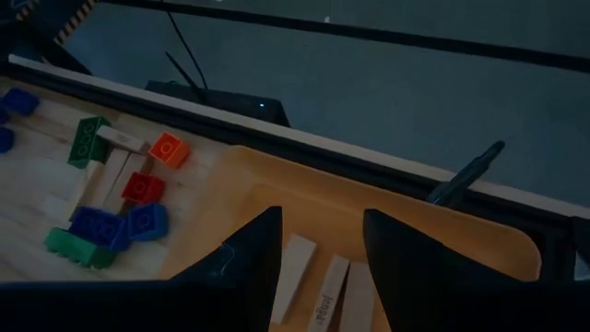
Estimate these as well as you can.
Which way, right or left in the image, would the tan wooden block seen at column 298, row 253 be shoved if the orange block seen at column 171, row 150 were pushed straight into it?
right
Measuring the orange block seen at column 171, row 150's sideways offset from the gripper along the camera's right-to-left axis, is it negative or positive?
positive
